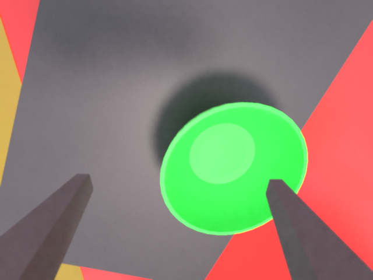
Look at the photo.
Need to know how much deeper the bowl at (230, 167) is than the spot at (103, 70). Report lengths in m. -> 0.044
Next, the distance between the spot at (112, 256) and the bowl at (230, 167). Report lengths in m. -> 0.160
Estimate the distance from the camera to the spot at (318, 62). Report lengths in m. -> 0.197
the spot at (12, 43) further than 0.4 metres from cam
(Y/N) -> N.
